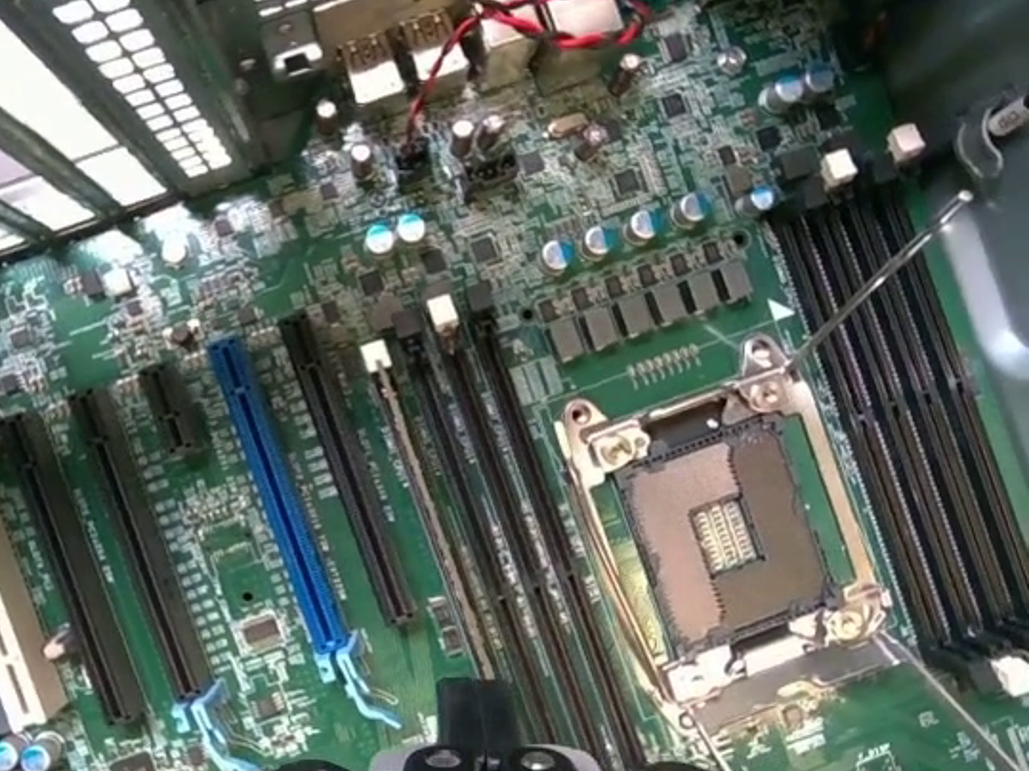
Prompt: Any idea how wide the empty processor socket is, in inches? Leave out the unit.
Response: 1.9

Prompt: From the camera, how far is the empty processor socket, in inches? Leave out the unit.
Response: 8.6

